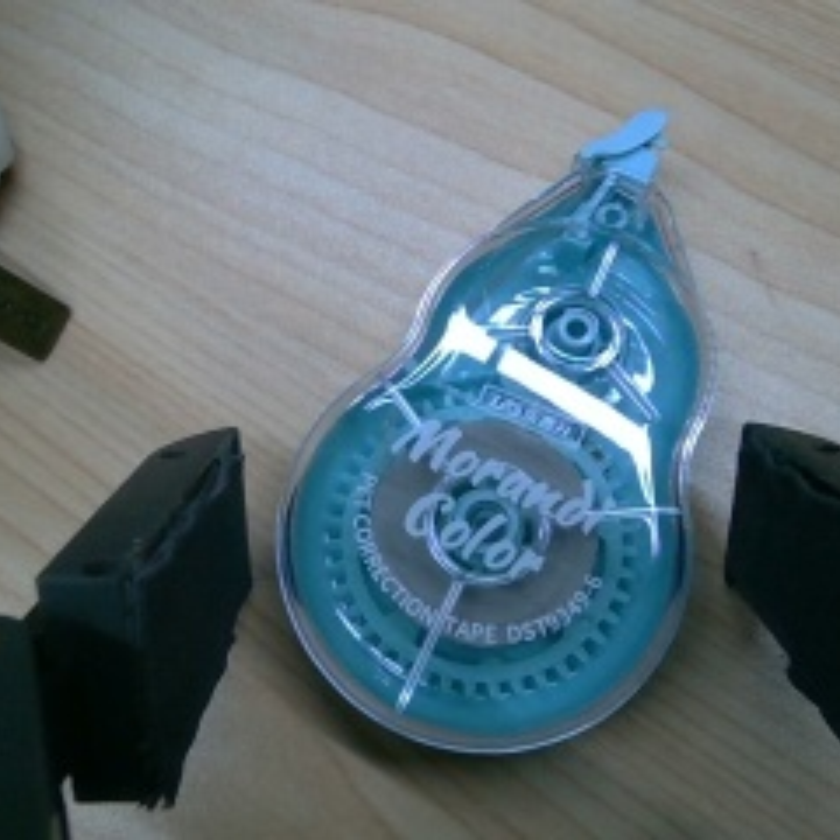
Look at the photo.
Give your best guess for how wide the translucent light-blue plastic correction-tape dispenser is. A rough figure will do. roughly 5 centimeters
Range to the translucent light-blue plastic correction-tape dispenser? A rough figure will do. roughly 9 centimeters
What size is the translucent light-blue plastic correction-tape dispenser along its longest edge? A rough figure will do. roughly 7 centimeters
